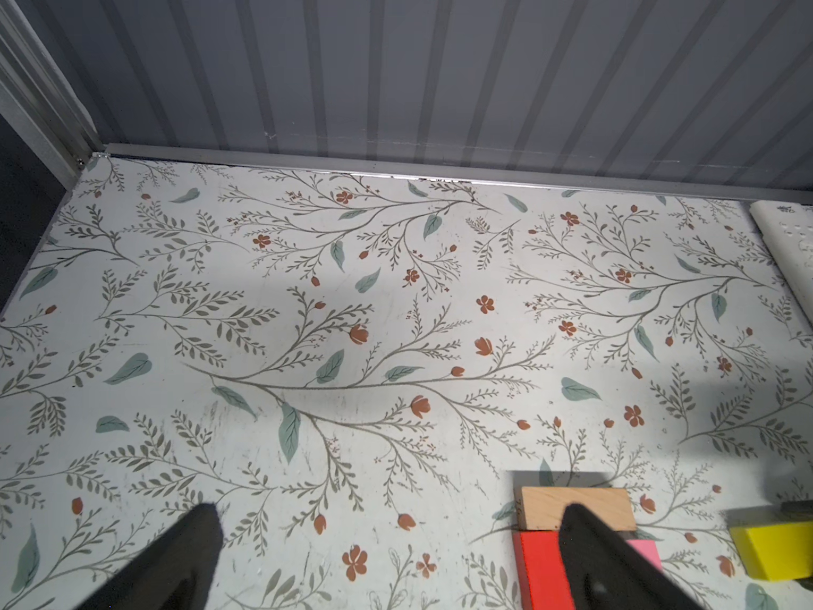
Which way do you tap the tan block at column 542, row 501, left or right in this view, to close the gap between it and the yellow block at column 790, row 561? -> Right.
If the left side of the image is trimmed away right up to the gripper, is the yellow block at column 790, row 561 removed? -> No.
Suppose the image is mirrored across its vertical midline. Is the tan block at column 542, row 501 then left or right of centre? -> Left.
